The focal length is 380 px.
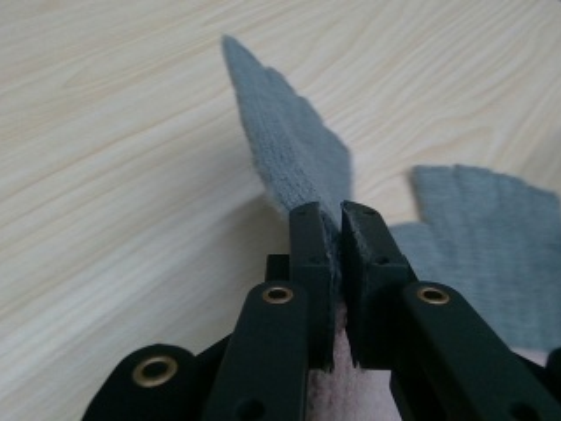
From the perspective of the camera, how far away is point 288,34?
27.1 centimetres

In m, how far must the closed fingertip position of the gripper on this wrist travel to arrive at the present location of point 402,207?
0.114

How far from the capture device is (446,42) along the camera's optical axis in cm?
29.6

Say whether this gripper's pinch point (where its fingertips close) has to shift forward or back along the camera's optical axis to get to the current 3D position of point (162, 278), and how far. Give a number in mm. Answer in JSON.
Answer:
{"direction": "forward", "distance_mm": 63}

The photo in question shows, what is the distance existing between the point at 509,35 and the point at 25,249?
0.380m

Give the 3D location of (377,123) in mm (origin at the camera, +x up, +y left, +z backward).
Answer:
(56, -63, -241)

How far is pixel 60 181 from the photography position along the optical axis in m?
0.192

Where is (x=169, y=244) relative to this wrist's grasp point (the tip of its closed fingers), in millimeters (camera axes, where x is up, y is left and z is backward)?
(-10, 68, -71)

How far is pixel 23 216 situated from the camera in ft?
0.593

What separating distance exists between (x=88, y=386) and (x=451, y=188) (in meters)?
0.206

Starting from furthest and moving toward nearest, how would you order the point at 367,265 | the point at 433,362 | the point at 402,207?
the point at 402,207, the point at 367,265, the point at 433,362

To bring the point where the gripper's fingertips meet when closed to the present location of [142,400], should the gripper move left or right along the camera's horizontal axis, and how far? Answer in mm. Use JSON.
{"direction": "left", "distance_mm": 34}

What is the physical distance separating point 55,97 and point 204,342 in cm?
16.1

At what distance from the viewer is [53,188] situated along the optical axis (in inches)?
7.46

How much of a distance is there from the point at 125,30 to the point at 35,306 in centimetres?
17.9

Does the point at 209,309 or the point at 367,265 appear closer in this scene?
the point at 367,265

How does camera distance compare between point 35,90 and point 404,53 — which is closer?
point 35,90

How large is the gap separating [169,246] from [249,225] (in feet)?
0.132

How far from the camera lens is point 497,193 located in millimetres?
224

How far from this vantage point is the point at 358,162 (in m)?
0.223

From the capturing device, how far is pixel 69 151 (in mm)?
201

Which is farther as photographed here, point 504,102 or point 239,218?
point 504,102

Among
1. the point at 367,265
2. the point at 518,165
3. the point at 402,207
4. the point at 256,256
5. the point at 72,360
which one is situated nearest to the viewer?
the point at 367,265

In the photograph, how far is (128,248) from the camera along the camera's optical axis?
0.591ft

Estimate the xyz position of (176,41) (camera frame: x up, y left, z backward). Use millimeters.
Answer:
(111, 68, -251)

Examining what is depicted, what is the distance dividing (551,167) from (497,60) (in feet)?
0.346

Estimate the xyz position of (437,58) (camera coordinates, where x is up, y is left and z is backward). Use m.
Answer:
(0.116, -0.121, -0.284)
